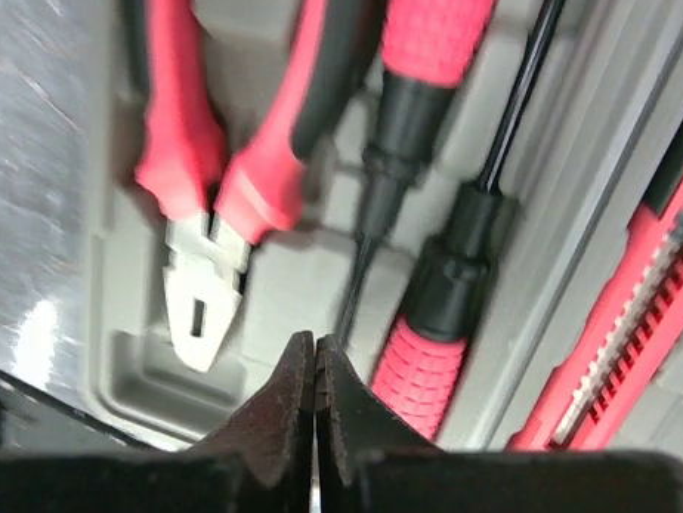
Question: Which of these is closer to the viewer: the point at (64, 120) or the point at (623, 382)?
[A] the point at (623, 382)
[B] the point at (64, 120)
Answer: A

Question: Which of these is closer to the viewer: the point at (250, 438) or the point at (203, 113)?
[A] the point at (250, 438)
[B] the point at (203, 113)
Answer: A

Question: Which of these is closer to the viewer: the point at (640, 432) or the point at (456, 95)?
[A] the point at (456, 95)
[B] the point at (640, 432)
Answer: A

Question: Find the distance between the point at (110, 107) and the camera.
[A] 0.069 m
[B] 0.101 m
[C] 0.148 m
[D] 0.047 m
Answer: C

